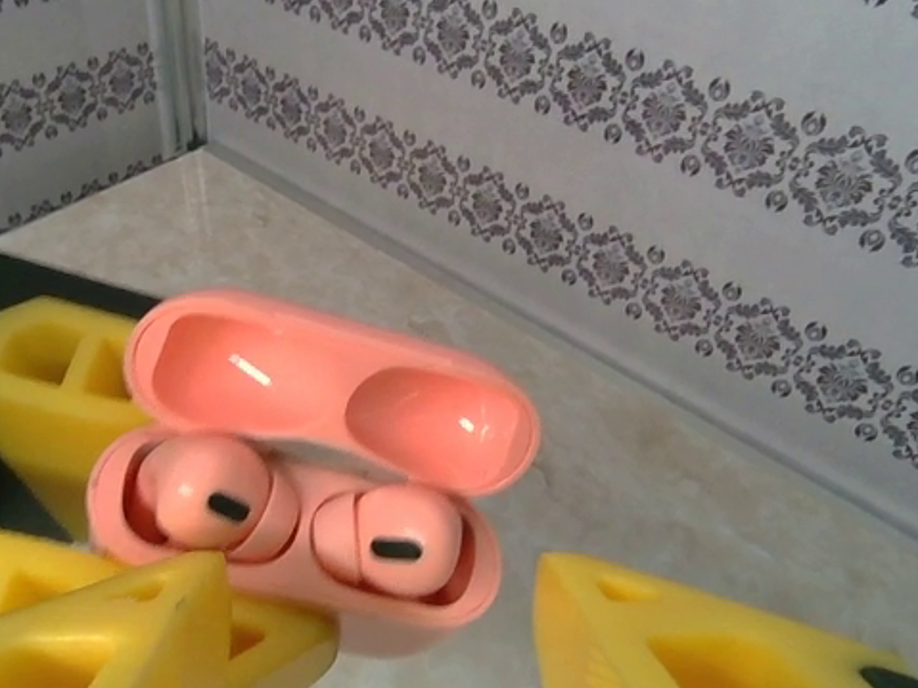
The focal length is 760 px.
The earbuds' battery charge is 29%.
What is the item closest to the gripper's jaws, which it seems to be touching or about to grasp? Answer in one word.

Case

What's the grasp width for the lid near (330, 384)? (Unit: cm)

2 centimetres.

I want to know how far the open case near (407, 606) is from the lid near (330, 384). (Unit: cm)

3 centimetres.

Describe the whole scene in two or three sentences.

An open pink earbud case with two pink earbuds inside sits among yellow gripper parts. Beneath it is a beige, marble-look surface. Behind it are pale walls with bands of dark ornamental pattern.

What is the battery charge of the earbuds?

29%

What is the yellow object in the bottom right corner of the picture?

It is a yellow jaw of the gripper.

